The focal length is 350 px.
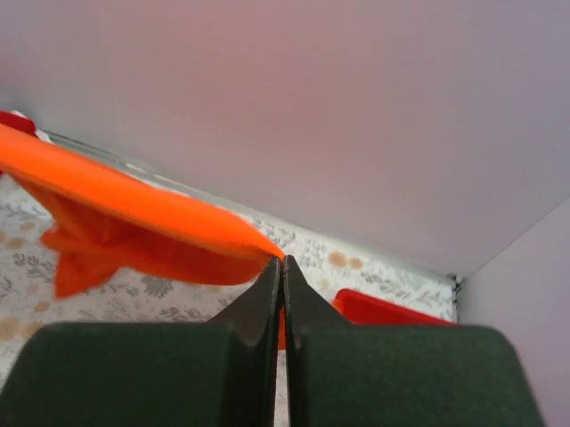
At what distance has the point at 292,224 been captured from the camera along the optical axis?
0.77 metres

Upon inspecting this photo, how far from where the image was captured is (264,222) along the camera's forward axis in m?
0.76

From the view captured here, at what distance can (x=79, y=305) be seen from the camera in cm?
57.1

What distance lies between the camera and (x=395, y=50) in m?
0.48

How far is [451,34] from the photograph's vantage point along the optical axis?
0.45 meters

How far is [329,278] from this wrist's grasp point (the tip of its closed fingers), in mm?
566

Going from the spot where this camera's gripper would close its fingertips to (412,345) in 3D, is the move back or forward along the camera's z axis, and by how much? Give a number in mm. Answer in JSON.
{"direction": "back", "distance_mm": 116}

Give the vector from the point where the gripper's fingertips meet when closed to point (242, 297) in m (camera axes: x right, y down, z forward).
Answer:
(-0.010, 0.003, -0.052)

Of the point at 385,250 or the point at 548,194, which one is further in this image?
the point at 385,250

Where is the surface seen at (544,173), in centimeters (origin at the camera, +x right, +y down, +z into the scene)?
(40.9, -7.0, 54.5)

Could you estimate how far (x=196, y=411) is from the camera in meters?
0.03

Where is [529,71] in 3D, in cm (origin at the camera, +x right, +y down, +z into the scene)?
(31.8, -19.0, 45.1)

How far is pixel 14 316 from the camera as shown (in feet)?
1.78

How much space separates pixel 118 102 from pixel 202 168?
0.21 m

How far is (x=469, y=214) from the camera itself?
0.64 m

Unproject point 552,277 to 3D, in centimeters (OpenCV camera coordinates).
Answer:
(41.8, 9.5, 54.1)

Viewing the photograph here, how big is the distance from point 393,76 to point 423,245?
0.37 m

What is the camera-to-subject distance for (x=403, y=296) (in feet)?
2.31

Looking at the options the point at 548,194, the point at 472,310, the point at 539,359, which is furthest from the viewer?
the point at 472,310

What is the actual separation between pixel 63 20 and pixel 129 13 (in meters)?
0.14

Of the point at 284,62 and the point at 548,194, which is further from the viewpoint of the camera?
the point at 548,194

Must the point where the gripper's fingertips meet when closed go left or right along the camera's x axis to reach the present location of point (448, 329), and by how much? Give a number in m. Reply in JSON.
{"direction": "right", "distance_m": 0.017}

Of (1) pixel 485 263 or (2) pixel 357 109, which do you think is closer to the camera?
(2) pixel 357 109

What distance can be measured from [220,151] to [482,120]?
464 mm

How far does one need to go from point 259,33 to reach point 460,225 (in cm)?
49.6

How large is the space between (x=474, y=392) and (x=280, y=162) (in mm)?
660

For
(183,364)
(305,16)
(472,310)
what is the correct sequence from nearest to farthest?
1. (183,364)
2. (305,16)
3. (472,310)
